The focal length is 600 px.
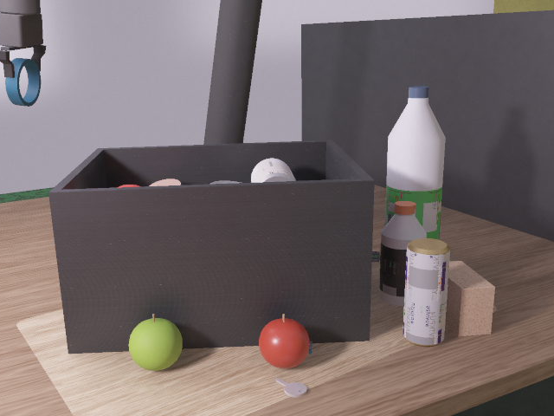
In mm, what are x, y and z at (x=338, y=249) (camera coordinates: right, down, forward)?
(77, 52, 772)

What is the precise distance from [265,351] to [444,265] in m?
0.25

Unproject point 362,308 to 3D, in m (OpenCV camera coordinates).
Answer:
(0.112, 0.131, 0.798)

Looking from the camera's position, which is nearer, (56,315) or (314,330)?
(314,330)

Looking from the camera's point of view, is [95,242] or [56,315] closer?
[95,242]

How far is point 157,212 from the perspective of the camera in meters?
0.74

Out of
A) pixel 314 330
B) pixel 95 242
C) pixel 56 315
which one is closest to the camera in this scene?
pixel 95 242

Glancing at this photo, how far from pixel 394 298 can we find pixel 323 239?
212 millimetres

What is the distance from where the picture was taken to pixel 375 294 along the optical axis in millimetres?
957

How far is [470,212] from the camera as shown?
4.451 feet

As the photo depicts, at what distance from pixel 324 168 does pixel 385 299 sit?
0.25m

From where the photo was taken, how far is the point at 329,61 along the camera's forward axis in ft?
5.70

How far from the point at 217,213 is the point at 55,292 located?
0.39 m

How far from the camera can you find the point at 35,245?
119.7cm

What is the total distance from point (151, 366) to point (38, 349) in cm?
18.3

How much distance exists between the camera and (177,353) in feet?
2.40

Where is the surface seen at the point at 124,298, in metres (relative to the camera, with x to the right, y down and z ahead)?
(-0.197, 0.117, 0.766)

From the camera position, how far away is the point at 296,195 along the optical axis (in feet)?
2.46

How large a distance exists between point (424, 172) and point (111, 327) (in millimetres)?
520

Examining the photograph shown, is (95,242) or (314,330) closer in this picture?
(95,242)

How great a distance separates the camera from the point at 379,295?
3.096 ft

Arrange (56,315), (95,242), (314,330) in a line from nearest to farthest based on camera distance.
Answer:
(95,242)
(314,330)
(56,315)

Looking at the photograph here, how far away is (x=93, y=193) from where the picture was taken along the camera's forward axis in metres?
0.72
